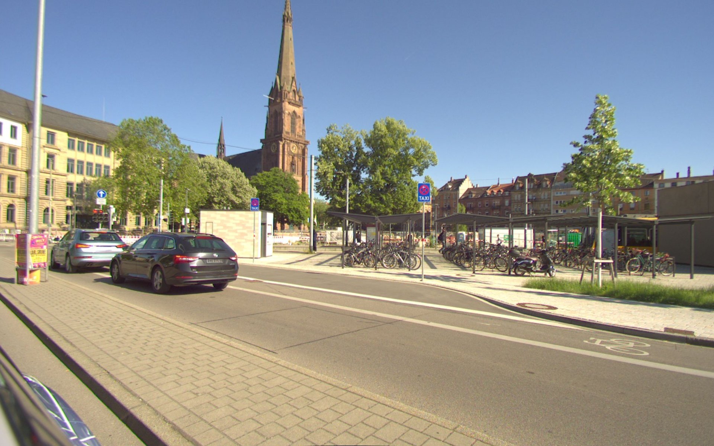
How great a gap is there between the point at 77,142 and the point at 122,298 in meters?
79.1

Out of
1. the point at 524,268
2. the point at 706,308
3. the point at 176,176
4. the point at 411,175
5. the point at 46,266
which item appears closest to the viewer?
the point at 706,308

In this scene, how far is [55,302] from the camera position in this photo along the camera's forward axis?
7115 mm

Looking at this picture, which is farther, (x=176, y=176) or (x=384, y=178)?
(x=176, y=176)

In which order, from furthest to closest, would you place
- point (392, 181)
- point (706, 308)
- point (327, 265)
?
point (392, 181)
point (327, 265)
point (706, 308)

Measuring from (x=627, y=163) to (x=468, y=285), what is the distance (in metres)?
5.68

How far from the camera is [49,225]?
5471cm

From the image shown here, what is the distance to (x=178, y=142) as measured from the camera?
65.0 meters

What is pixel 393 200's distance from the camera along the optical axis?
59690mm

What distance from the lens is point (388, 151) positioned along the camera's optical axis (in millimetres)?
57467

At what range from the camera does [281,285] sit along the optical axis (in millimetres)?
11222

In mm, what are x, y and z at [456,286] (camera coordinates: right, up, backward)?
(3130, -1885, -11081)

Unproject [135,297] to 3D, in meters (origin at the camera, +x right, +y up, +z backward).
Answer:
(-4.91, -1.67, -8.42)

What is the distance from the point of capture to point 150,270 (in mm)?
9114

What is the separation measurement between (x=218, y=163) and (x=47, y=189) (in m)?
30.5

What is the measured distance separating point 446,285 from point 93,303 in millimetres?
8742

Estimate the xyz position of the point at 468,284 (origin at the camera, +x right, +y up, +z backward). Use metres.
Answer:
(3.80, -1.99, -12.05)

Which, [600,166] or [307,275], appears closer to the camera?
[600,166]

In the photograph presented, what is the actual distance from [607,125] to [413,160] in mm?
46429

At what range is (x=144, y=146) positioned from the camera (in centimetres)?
6006

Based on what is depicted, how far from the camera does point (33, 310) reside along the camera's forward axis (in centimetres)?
632

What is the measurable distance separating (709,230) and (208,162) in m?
71.8

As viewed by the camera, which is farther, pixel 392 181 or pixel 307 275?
pixel 392 181
